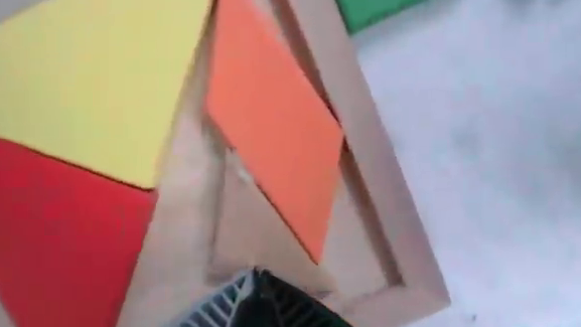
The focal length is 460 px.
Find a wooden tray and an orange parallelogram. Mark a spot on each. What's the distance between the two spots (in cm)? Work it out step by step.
Wooden tray: pixel (373, 168), depth ≈ 11.1 cm
Orange parallelogram: pixel (272, 128), depth ≈ 10.8 cm
Difference across the image ≈ 2.6 cm
Depth difference = 11.1 − 10.8 = 0.3 cm
Total distance = √(difference across the image² + depth difference²) = √(2.6² + 0.3²) = 2.6 cm
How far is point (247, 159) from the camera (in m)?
0.109
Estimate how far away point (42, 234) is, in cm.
11.0
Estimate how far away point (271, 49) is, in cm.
10.3
